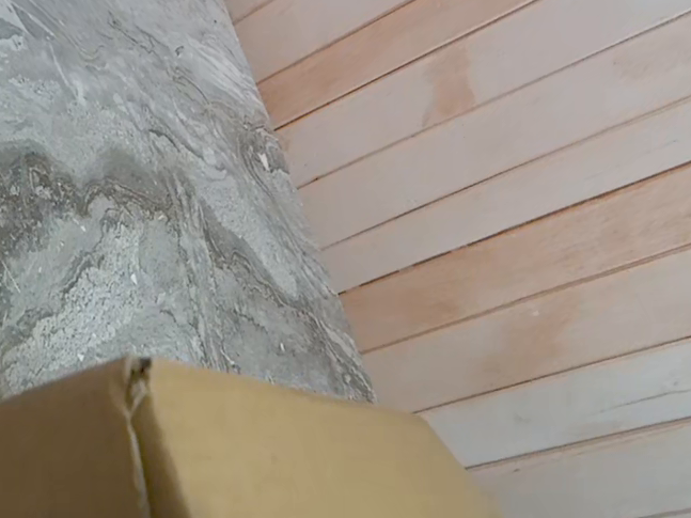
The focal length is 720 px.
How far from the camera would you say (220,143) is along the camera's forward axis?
580 mm

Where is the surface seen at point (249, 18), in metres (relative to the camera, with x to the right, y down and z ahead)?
(-0.108, -0.251, 0.788)

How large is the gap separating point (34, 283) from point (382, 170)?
0.525 meters

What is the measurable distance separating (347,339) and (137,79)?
1.136 feet

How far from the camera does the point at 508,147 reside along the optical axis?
0.769m

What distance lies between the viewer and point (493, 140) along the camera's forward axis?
771 mm

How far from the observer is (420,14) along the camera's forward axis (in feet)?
2.504

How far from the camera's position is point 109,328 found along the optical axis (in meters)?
0.352

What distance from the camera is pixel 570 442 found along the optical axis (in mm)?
803

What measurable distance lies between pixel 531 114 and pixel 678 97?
4.55 inches

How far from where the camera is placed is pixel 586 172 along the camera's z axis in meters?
0.761

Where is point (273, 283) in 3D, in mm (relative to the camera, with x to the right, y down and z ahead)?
(-62, 19, 593)

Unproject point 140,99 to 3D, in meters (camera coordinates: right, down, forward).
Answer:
(-0.139, -0.101, 0.468)

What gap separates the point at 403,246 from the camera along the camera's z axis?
80.0cm

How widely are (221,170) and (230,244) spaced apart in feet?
0.211

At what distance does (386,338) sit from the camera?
0.815 meters

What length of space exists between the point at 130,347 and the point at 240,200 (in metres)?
0.237
